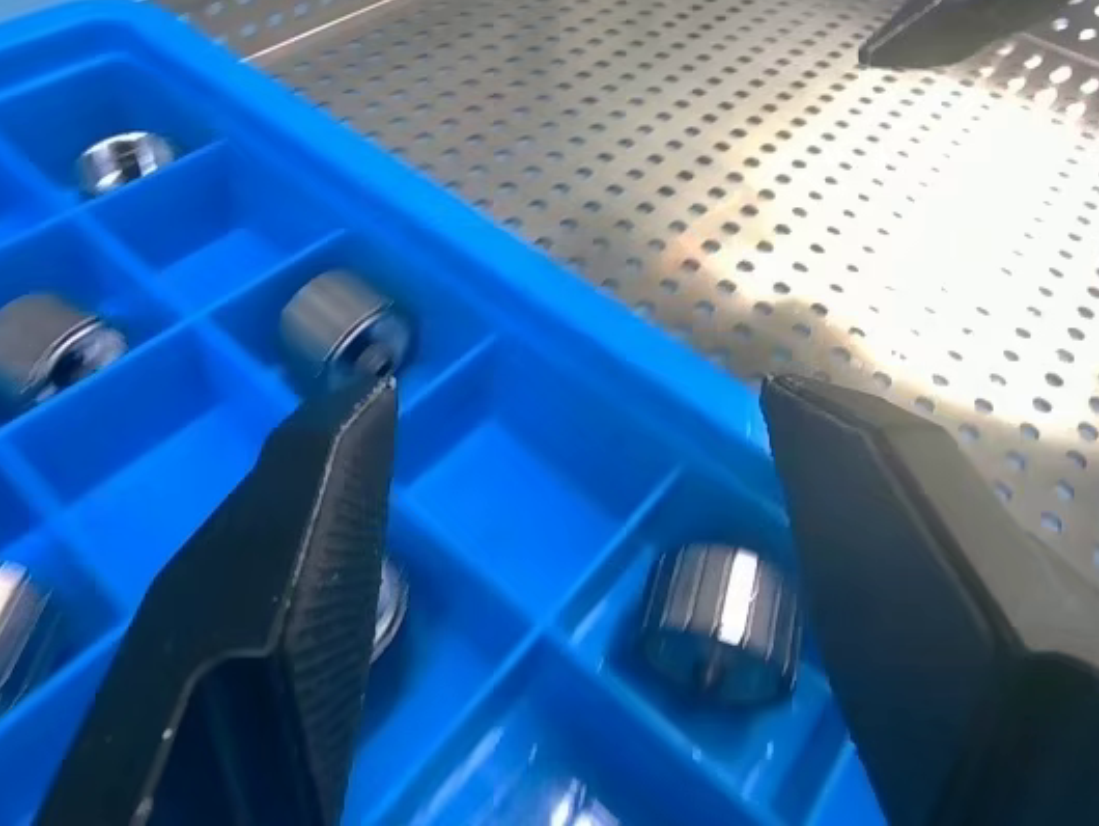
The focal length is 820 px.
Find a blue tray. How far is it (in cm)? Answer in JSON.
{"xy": [542, 690], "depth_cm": 16.7}
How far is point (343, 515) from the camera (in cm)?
7.8
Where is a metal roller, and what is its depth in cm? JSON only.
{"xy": [722, 619], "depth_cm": 16.6}
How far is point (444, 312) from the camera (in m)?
0.211
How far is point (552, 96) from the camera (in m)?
0.356
